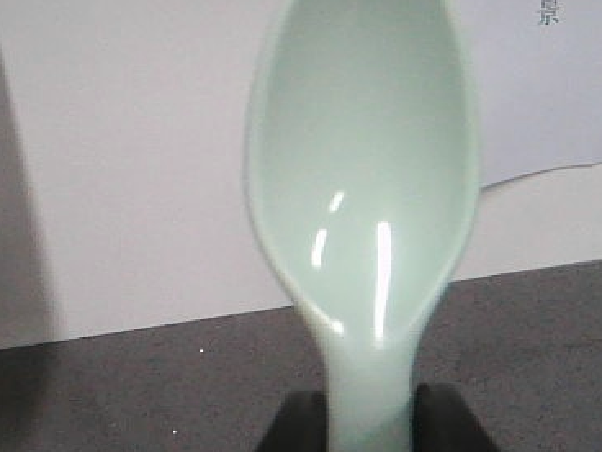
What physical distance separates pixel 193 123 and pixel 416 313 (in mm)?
657

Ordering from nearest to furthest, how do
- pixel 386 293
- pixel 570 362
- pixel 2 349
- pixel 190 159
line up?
pixel 386 293
pixel 570 362
pixel 190 159
pixel 2 349

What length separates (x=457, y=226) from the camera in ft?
0.449

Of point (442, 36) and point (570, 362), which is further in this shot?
point (570, 362)

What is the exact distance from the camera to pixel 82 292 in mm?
851

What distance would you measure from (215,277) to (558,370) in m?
0.355

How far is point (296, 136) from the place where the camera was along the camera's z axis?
14.3 cm

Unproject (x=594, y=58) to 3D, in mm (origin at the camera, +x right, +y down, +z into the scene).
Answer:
(271, -155, 735)

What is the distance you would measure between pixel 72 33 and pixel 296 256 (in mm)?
638

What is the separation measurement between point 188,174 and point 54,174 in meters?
0.123

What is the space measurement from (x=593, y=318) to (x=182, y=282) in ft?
1.360

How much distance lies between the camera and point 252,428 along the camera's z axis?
715 mm

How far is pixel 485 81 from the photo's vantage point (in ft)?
2.395

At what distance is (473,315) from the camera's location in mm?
806

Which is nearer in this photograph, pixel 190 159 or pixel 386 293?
pixel 386 293

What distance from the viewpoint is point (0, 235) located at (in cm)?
81.4

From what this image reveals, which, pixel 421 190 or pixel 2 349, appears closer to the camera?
pixel 421 190

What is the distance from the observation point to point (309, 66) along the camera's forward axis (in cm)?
14.5

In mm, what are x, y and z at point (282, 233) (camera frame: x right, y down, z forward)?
(-3, 1, 135)

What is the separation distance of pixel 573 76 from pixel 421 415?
0.699 meters

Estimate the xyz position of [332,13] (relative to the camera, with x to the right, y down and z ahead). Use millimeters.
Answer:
(6, -38, 144)

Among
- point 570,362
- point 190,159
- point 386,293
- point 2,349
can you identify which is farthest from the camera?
point 2,349

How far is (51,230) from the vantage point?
81.4cm
